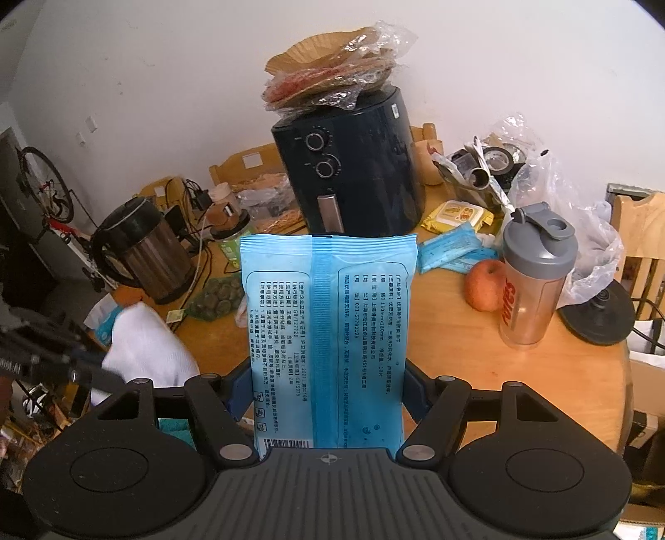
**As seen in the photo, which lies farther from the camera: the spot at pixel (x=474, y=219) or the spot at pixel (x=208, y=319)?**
It's the spot at pixel (x=208, y=319).

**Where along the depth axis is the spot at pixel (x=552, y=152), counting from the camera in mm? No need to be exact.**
About 602 millimeters.

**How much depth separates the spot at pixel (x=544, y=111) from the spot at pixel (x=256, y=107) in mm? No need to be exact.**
By about 298 millimeters.

